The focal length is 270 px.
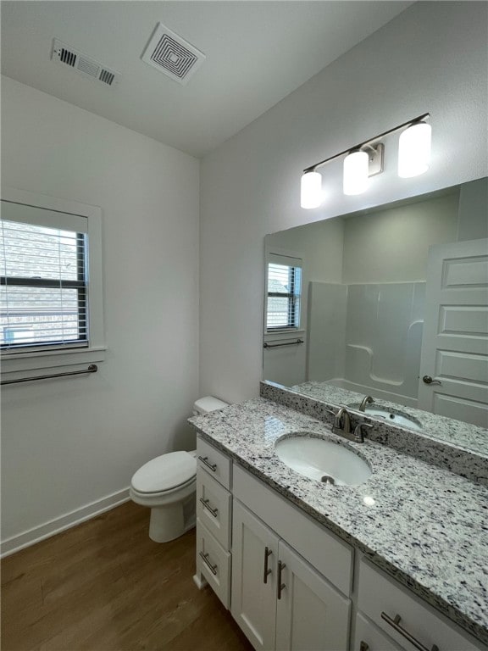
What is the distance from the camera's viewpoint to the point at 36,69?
1373 millimetres

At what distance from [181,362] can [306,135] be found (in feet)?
5.81

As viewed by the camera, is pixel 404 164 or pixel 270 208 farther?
pixel 270 208

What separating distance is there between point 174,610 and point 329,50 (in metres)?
2.76

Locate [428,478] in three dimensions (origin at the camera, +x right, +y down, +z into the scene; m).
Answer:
(0.63, 0.52, 0.91)

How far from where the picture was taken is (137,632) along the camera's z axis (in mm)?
1207

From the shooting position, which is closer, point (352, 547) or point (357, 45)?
point (352, 547)

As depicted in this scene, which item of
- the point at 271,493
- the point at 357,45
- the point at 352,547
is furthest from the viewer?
the point at 357,45

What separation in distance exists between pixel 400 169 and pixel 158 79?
4.34 ft

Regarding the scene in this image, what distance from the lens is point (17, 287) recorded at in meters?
1.49

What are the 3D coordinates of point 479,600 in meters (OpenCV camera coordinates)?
(0.47, 0.55, 0.53)

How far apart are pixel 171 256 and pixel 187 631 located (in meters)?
2.14

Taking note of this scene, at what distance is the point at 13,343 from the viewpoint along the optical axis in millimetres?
1504

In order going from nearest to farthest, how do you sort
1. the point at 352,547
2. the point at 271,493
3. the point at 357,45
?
the point at 352,547, the point at 271,493, the point at 357,45

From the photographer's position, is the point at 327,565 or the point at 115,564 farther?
the point at 115,564

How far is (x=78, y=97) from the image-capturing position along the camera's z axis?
5.10ft

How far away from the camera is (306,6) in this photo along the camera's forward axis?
1.06 meters

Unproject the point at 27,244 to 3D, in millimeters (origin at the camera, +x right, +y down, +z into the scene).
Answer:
(-1228, -459, 1517)

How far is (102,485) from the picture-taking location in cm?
190

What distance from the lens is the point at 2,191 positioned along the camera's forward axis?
56.2 inches

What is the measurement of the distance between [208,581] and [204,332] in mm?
1533

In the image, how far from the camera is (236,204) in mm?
1874

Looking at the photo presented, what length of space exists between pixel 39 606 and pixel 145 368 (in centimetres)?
130
